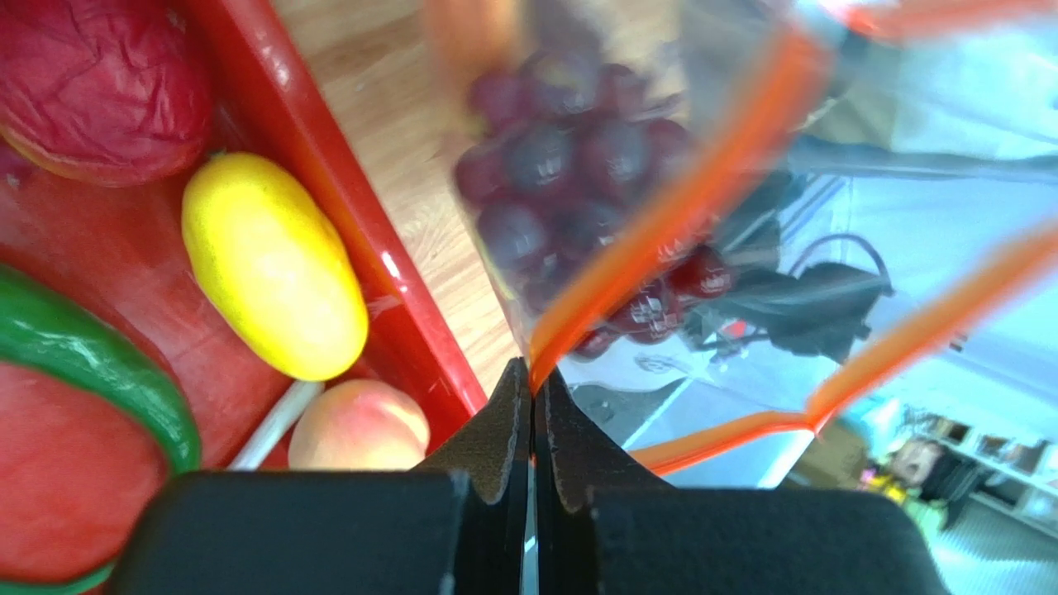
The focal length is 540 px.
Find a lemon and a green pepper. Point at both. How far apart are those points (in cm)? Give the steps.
Lemon: pixel (266, 250), depth ≈ 20.5 cm
Green pepper: pixel (56, 340), depth ≈ 19.8 cm
Gap in the image plane ≈ 8.3 cm
Depth gap = 20.5 − 19.8 = 0.7 cm
Total distance = √(gap in the image plane² + depth gap²) = √(8.3² + 0.7²) = 8.3 cm
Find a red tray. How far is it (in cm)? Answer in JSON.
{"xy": [89, 238], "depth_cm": 21.6}
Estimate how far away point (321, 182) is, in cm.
20.8
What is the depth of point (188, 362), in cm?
25.6
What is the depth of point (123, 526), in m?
0.261
